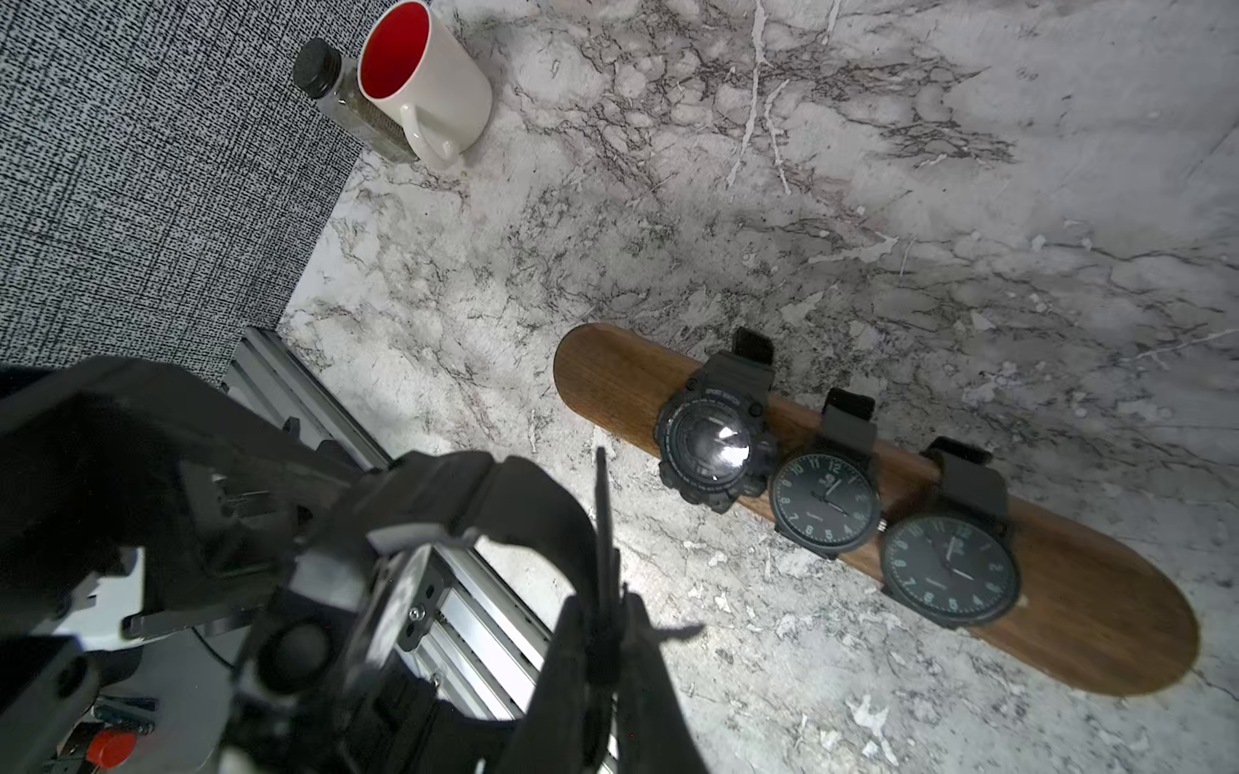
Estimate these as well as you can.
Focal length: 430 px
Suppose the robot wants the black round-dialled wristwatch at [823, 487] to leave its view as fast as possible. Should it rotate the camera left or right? left
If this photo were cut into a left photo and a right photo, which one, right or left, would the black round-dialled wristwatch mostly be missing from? left
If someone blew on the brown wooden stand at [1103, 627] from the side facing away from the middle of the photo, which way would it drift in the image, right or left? left
